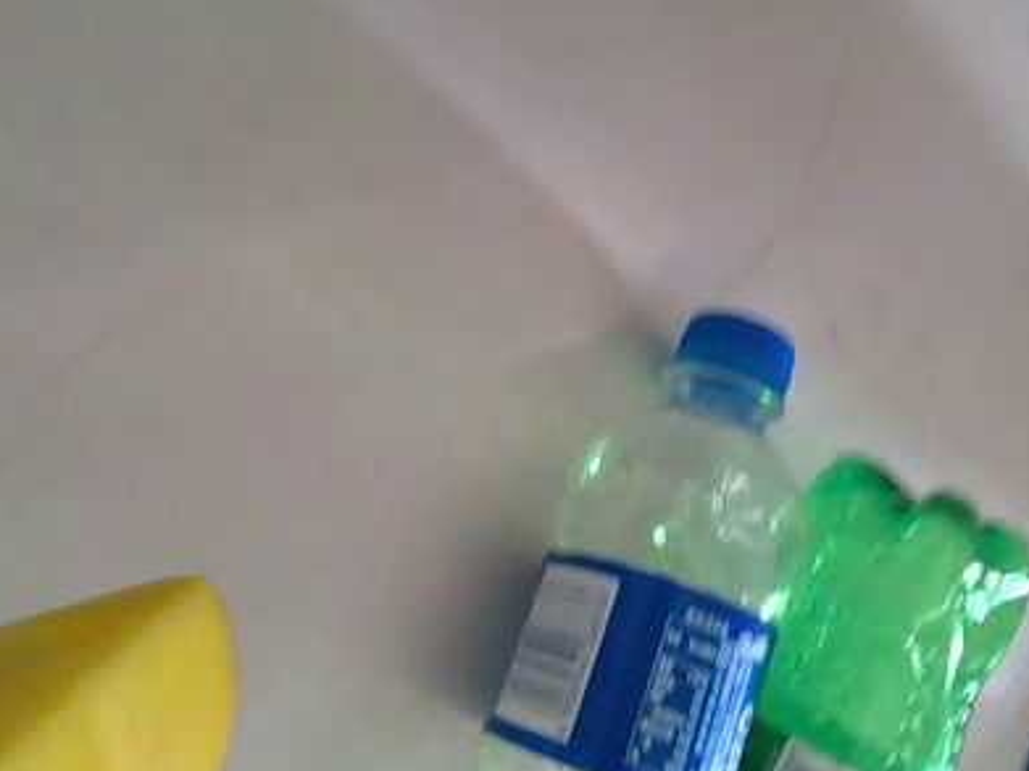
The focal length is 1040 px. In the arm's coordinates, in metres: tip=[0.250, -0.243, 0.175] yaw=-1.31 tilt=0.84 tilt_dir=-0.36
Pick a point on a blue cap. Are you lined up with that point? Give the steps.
Blue cap: pixel (727, 340)
Spot straight below the gripper: (257, 534)
Offset right in the image: about 0.104 m
Offset up in the image: about 0.044 m
Image right, in the arm's axes = (cos(yaw), sin(yaw)) = (cos(-1.31), sin(-1.31)) = (0.258, -0.966)
Image up, in the arm's axes = (-sin(yaw), cos(yaw)) = (0.966, 0.258)
Move = offset right * image right + offset up * image up = 0.104 * (0.258, -0.966) + 0.044 * (0.966, 0.258) = (0.069, -0.089) m
New position = tip + move = (0.250, -0.243) + (0.069, -0.089) = (0.319, -0.332) m
Length of the move = sqrt(0.069^2 + (-0.089)^2) = 0.113 m
Lined up (within 0.02 m)? 0.113 >= 0.02, so no
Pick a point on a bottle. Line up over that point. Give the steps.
Bottle: pixel (617, 727)
Spot straight below the gripper: (257, 534)
Offset right in the image: about 0.059 m
Offset up in the image: about -0.038 m
Image right, in the arm's axes = (cos(yaw), sin(yaw)) = (cos(-1.31), sin(-1.31)) = (0.258, -0.966)
Image up, in the arm's axes = (-sin(yaw), cos(yaw)) = (0.966, 0.258)
Move = offset right * image right + offset up * image up = 0.059 * (0.258, -0.966) + (-0.038) * (0.966, 0.258) = (-0.021, -0.067) m
New position = tip + move = (0.250, -0.243) + (-0.021, -0.067) = (0.229, -0.310) m
Length of the move = sqrt((-0.021)^2 + (-0.067)^2) = 0.070 m
Lined up to begin with (within 0.02 m)? 0.070 >= 0.02, so no
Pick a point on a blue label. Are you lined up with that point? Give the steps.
Blue label: pixel (635, 674)
Spot straight below the gripper: (257, 534)
Offset right in the image: about 0.065 m
Offset up in the image: about -0.028 m
Image right, in the arm's axes = (cos(yaw), sin(yaw)) = (cos(-1.31), sin(-1.31)) = (0.258, -0.966)
Image up, in the arm's axes = (-sin(yaw), cos(yaw)) = (0.966, 0.258)
Move = offset right * image right + offset up * image up = 0.065 * (0.258, -0.966) + (-0.028) * (0.966, 0.258) = (-0.010, -0.070) m
New position = tip + move = (0.250, -0.243) + (-0.010, -0.070) = (0.240, -0.313) m
Length of the move = sqrt((-0.010)^2 + (-0.070)^2) = 0.071 m
Lined up (within 0.02 m)? 0.071 >= 0.02, so no
